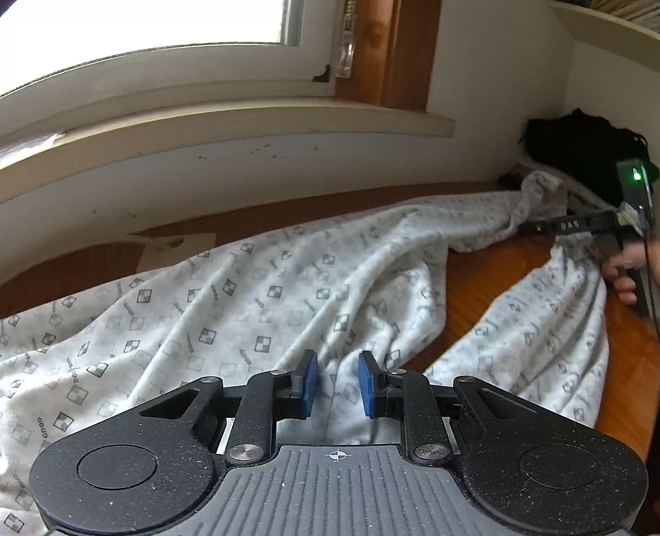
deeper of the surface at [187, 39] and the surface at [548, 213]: the surface at [548, 213]
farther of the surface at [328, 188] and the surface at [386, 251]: the surface at [328, 188]
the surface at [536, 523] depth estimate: 3 cm
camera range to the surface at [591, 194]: 47 cm
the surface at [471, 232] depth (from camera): 28 cm
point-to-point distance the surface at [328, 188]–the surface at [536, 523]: 36 cm
